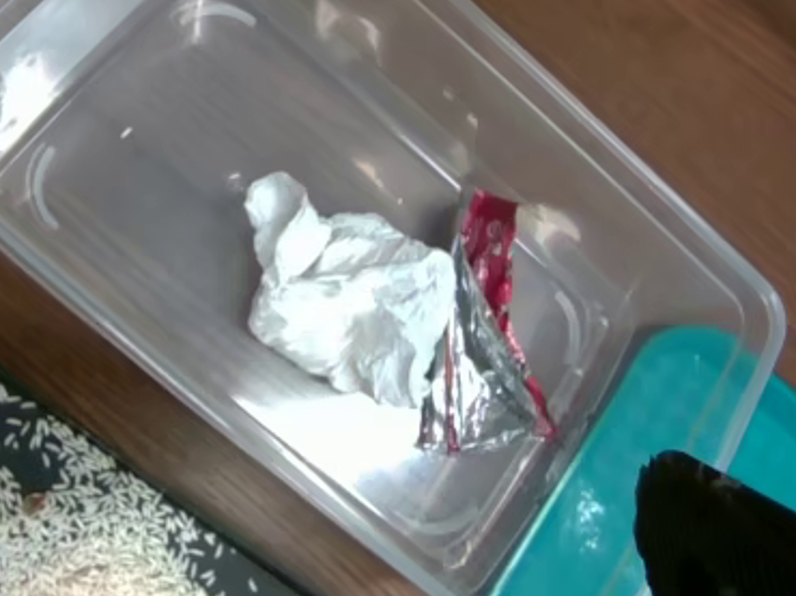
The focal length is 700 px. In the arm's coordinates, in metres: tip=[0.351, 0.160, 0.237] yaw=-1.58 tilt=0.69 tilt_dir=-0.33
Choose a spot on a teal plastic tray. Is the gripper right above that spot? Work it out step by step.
Teal plastic tray: pixel (575, 575)
Spot straight below the gripper: (171, 400)
Error right in the image ≈ 0.209 m
Error up in the image ≈ -0.088 m
Image right, in the arm's axes = (cos(yaw), sin(yaw)) = (cos(-1.58), sin(-1.58)) = (-0.009, -1.000)
Image up, in the arm's axes = (-sin(yaw), cos(yaw)) = (1.000, -0.009)
Move = error right × image right + error up × image up = 0.209 × (-0.009, -1.000) + (-0.088) × (1.000, -0.009) = (-0.090, -0.208) m
Target = tip + move = (0.351, 0.160) + (-0.090, -0.208) = (0.261, -0.048) m
Distance to move = √((-0.090)² + (-0.208)²) = 0.227 m
Lined up (within 0.02 m)? 0.227 ≥ 0.02, so no
